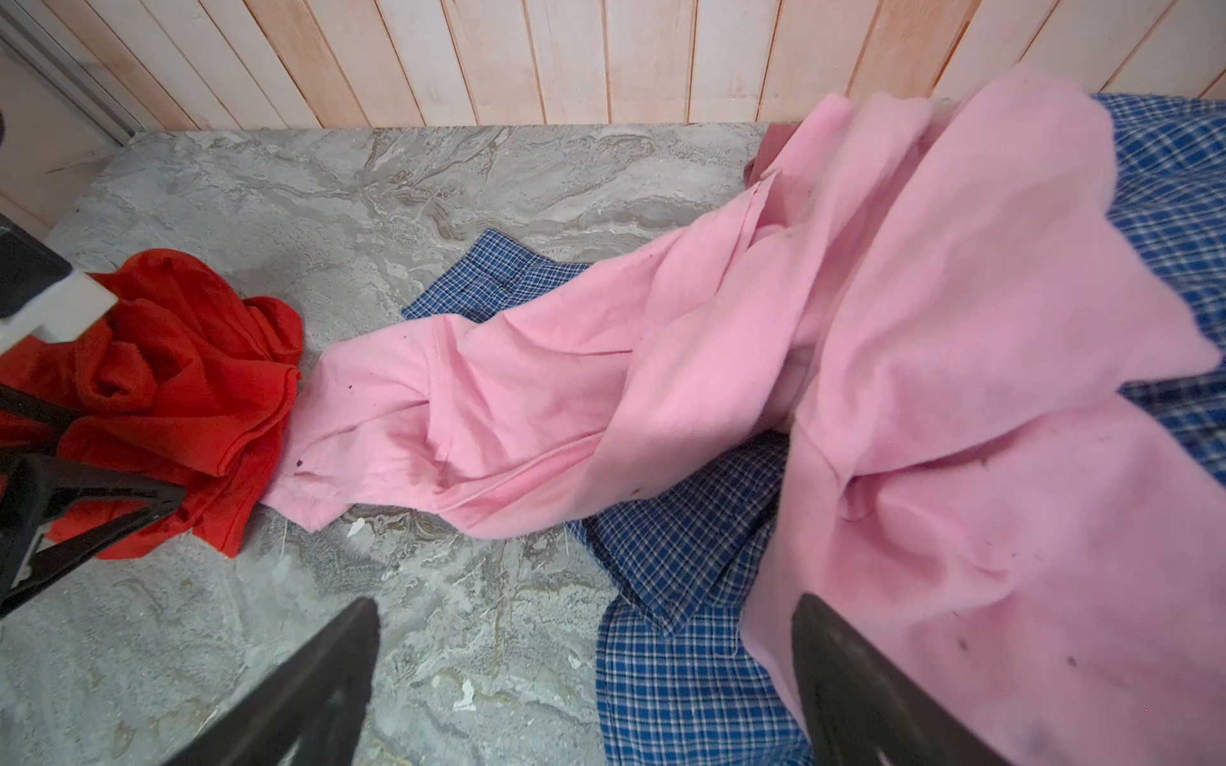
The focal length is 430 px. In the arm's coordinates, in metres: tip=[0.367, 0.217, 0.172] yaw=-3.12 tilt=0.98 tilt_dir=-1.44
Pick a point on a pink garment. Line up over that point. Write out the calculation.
Pink garment: at (662, 371)
Spot straight below the gripper: (624, 624)
Error right in the picture ≈ 0.024 m
Error up in the picture ≈ 0.077 m
Picture right, in the arm's axes = (cos(yaw), sin(yaw)) = (cos(-3.12), sin(-3.12)) = (-1.000, -0.022)
Picture up, in the arm's axes = (-sin(yaw), cos(yaw)) = (0.022, -1.000)
Move = error right * picture right + error up * picture up = 0.024 * (-1.000, -0.022) + 0.077 * (0.022, -1.000) = (-0.022, -0.078) m
New position = tip + move = (0.367, 0.217) + (-0.022, -0.078) = (0.345, 0.139) m
Length of the move = sqrt((-0.022)^2 + (-0.078)^2) = 0.081 m
Already lined up (within 0.02 m)? 0.081 >= 0.02, so no
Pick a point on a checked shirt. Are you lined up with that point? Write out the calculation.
Checked shirt: at (684, 550)
Spot straight below the gripper: (624, 624)
Error right in the picture ≈ 0.029 m
Error up in the picture ≈ 0.026 m
Picture right, in the arm's axes = (cos(yaw), sin(yaw)) = (cos(-3.12), sin(-3.12)) = (-1.000, -0.022)
Picture up, in the arm's axes = (-sin(yaw), cos(yaw)) = (0.022, -1.000)
Move = error right * picture right + error up * picture up = 0.029 * (-1.000, -0.022) + 0.026 * (0.022, -1.000) = (-0.028, -0.027) m
New position = tip + move = (0.367, 0.217) + (-0.028, -0.027) = (0.339, 0.190) m
Length of the move = sqrt((-0.028)^2 + (-0.027)^2) = 0.039 m
Lined up (within 0.02 m)? 0.039 >= 0.02, so no
